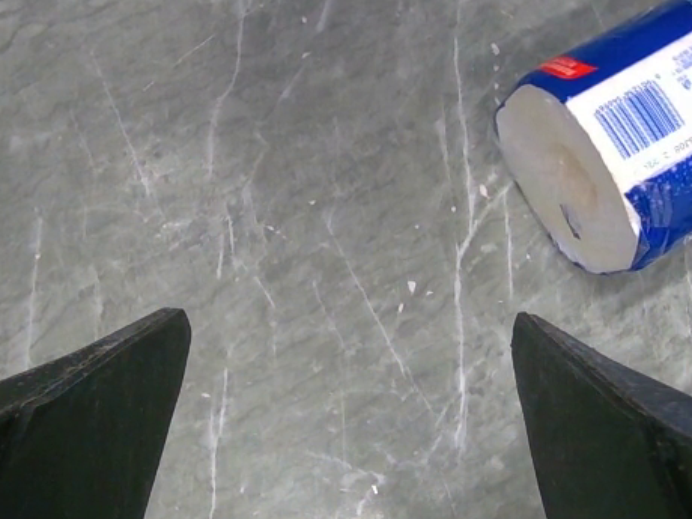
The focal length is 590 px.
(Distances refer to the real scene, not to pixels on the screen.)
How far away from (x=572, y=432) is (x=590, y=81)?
0.555 feet

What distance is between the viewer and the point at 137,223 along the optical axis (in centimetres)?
32.7

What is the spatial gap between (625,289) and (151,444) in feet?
0.93

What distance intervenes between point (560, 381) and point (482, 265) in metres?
0.21

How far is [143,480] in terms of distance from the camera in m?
0.12

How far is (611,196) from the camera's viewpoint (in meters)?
0.24

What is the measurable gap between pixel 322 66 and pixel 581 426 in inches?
10.66

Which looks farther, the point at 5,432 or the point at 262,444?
the point at 262,444

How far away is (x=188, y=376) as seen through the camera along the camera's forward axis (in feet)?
1.06

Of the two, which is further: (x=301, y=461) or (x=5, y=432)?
(x=301, y=461)

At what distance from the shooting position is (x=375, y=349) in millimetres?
324

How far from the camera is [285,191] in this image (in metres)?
0.33

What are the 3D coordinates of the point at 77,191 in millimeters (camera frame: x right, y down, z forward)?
(-147, -37, 328)

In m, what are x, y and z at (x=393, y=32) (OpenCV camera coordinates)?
(0.027, -0.130, 0.335)

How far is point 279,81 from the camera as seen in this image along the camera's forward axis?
1.092 ft

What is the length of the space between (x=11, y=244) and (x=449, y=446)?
0.26m

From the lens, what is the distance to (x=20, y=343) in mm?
323

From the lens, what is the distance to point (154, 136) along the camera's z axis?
0.33 metres

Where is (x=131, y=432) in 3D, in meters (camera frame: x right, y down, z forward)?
(-0.042, 0.034, 0.116)

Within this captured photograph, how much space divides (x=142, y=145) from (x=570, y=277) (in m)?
0.25

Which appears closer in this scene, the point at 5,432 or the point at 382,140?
the point at 5,432
